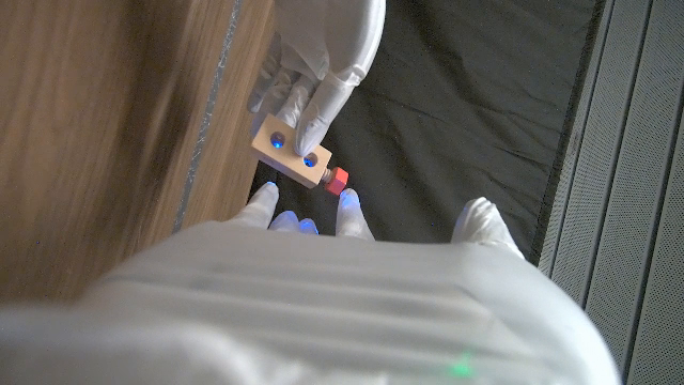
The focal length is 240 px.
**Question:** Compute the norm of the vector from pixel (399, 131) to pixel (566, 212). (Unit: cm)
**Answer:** Around 119.6 cm.

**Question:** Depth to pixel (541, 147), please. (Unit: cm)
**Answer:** About 68.1 cm from the camera.

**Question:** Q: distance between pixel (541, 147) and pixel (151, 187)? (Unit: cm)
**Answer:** It's about 89.3 cm.

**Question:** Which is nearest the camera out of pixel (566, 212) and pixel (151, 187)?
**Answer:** It looks like pixel (151, 187) is nearer.

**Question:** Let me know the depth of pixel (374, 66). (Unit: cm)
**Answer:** Roughly 64.4 cm from the viewpoint.

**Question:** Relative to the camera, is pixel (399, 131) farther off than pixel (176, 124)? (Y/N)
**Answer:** Y

